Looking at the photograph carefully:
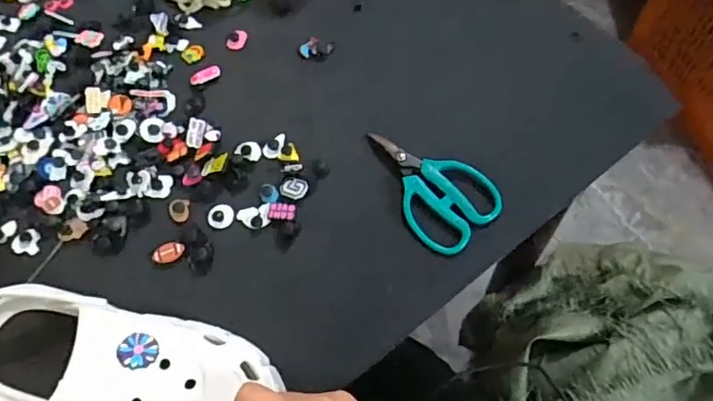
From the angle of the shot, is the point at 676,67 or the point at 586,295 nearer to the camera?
the point at 586,295

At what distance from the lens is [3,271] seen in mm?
512

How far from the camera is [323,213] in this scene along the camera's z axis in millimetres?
490

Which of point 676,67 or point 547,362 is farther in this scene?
point 676,67

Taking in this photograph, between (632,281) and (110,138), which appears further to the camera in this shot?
(632,281)

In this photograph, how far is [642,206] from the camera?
3.995ft

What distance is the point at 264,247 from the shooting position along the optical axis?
48.7cm

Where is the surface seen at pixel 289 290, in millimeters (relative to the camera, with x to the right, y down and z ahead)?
(-59, 80, 460)

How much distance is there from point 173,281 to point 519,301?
61.3 cm

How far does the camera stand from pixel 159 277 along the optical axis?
1.600ft

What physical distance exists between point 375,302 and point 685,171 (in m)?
1.185

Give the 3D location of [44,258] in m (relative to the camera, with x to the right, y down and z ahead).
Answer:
(-0.299, 0.057, 0.515)

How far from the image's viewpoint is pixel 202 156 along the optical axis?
535 millimetres

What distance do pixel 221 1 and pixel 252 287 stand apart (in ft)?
1.154

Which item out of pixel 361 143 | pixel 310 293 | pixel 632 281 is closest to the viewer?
pixel 310 293

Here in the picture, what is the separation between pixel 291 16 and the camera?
610 mm

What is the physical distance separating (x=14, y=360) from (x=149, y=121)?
0.257m

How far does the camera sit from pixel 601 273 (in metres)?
0.868

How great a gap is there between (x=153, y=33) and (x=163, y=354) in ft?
1.303

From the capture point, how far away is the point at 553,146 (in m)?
0.480

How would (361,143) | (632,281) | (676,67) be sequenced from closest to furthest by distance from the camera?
(361,143)
(632,281)
(676,67)

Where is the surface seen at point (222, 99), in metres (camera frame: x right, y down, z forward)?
(-0.143, -0.108, 0.570)

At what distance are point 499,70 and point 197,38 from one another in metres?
0.343
